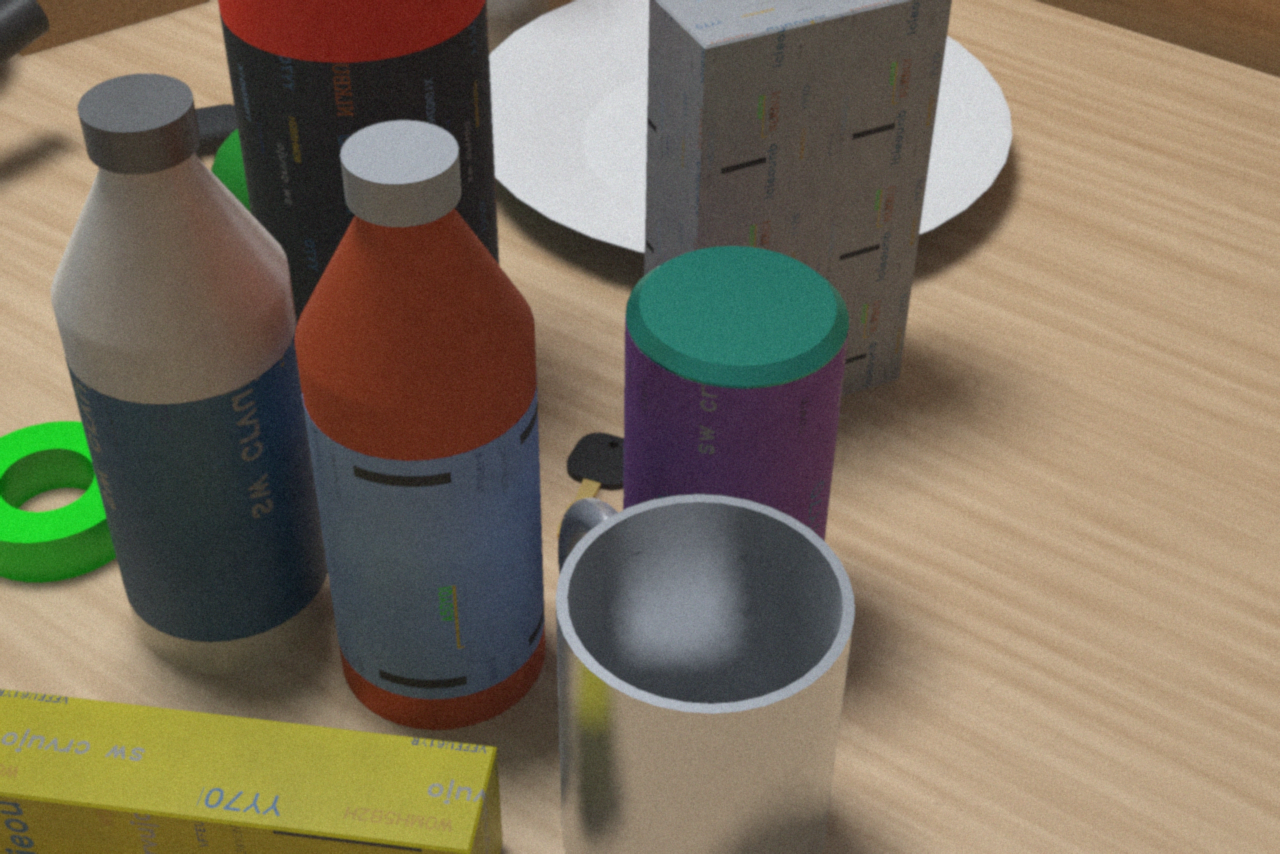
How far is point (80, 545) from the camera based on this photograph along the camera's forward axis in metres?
0.598

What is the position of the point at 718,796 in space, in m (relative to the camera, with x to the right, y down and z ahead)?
(0.020, 0.095, 0.458)

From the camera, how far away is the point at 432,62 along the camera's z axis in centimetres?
57.3

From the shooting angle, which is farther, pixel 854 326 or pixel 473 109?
pixel 854 326

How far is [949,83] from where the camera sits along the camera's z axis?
2.711 feet

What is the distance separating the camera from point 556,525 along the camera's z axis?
627 millimetres

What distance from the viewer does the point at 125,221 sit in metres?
0.479

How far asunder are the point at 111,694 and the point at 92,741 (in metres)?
0.073

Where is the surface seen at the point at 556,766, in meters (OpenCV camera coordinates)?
(-0.026, 0.104, 0.548)

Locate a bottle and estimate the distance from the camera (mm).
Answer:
[424, 443], 479 mm

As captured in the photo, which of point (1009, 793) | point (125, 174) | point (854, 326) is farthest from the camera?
point (854, 326)

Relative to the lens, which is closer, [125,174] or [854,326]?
[125,174]

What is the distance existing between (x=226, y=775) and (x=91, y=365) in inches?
4.70

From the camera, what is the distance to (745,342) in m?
0.510

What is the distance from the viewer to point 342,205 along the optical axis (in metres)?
0.596

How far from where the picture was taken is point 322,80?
1.855 feet

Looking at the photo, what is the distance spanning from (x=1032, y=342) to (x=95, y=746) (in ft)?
1.291

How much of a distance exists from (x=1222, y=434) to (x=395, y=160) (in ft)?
1.180
